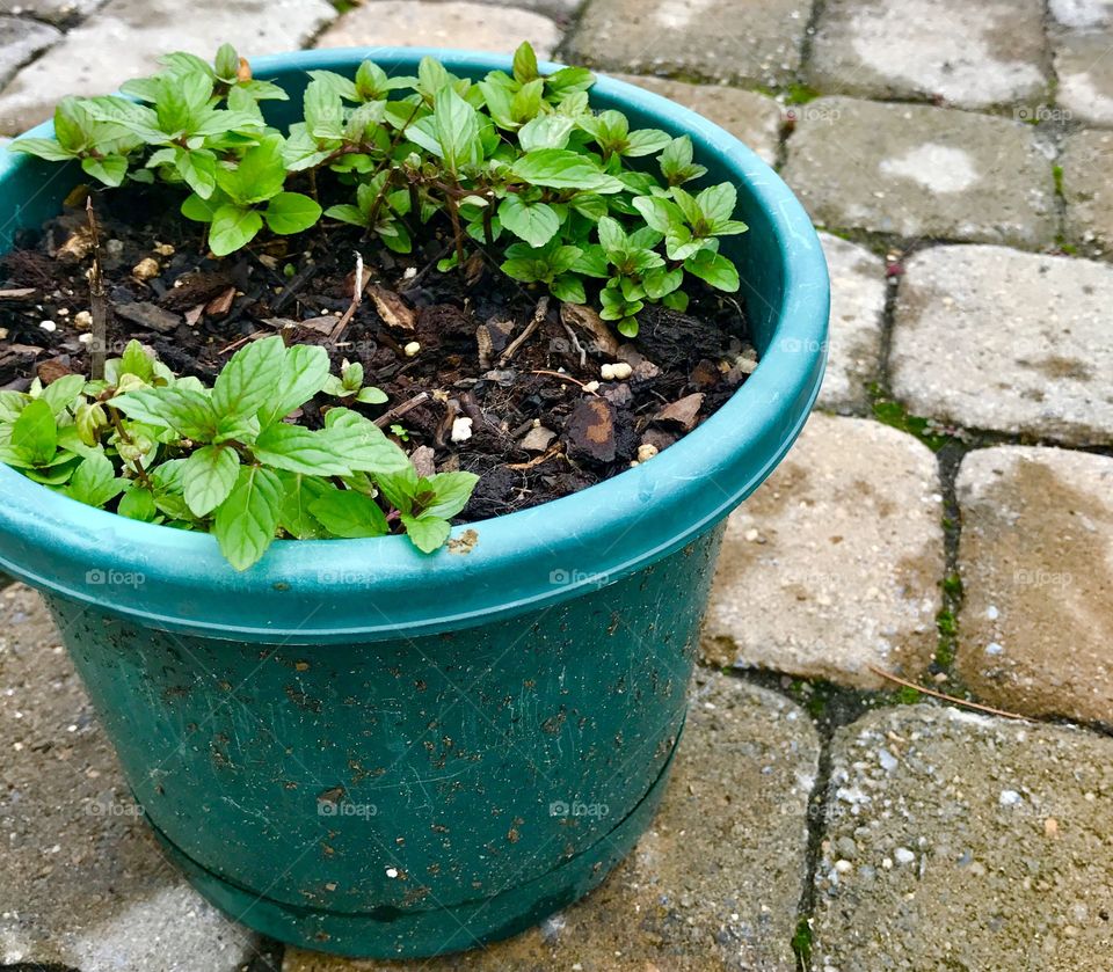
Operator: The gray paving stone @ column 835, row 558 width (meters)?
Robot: About 0.141 meters.
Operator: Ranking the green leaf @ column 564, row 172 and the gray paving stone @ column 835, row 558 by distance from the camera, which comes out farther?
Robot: The gray paving stone.
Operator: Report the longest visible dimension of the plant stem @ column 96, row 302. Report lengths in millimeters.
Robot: About 72 millimeters.
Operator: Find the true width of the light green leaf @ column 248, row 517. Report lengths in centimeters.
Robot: About 2.0 centimeters.
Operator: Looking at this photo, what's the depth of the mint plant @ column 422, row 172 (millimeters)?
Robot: About 679 millimeters.
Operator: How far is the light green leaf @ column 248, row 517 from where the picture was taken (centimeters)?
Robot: About 53.6 centimeters.
